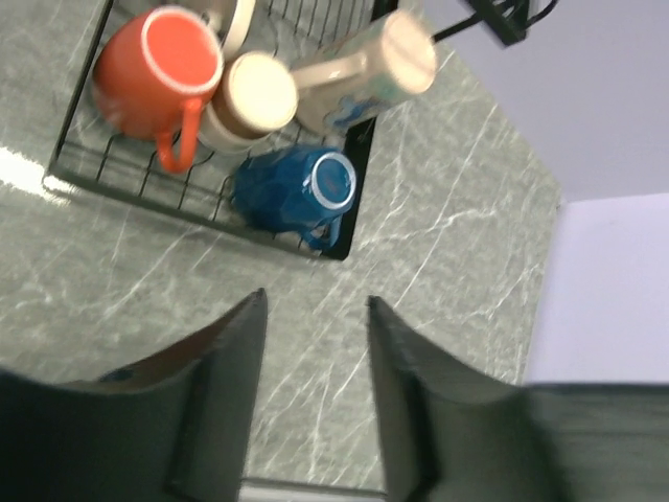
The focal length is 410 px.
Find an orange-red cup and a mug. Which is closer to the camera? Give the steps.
Orange-red cup: pixel (157, 72), depth ≈ 27.2 cm
Mug: pixel (296, 188), depth ≈ 34.2 cm
Depths: 27.2 < 34.2
Answer: orange-red cup
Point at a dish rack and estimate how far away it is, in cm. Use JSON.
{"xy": [96, 159], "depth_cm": 35.8}
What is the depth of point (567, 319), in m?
0.90
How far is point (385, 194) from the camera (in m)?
0.59
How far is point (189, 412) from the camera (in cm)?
7.5
